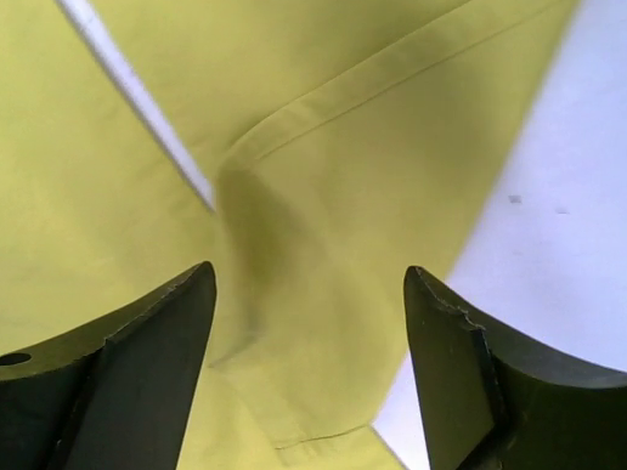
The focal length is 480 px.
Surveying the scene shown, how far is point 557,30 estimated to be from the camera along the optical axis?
0.172 metres

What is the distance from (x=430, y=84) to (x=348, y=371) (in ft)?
0.517

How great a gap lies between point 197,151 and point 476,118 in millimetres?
122

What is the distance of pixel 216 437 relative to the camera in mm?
305

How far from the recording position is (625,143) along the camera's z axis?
18.7 centimetres

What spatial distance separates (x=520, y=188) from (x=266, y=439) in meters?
0.213

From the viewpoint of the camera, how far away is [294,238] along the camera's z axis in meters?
0.229

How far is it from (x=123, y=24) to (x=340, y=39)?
0.294ft

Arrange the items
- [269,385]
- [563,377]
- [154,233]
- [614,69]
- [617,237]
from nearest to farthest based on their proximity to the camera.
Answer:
[563,377]
[614,69]
[617,237]
[154,233]
[269,385]

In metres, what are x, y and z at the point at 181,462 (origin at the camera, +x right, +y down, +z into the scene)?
(-0.088, 0.151, 0.321)

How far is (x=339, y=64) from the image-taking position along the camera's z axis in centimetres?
19.0

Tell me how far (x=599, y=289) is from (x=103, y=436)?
22.0 cm

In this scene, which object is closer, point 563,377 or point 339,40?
point 563,377

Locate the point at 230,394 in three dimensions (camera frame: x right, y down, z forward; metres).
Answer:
(-0.049, 0.094, 0.286)

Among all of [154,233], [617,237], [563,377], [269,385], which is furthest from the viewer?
[269,385]

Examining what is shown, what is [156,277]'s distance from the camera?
0.253 m

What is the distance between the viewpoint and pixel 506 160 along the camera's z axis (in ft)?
0.648

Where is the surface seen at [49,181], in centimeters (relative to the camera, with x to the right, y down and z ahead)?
(-12.9, -2.6, 23.5)

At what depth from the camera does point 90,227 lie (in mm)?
244

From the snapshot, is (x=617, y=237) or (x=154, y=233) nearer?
(x=617, y=237)

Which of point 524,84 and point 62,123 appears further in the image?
point 62,123

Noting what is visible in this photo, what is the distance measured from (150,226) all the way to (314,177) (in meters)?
0.088

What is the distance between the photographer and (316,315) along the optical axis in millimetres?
249
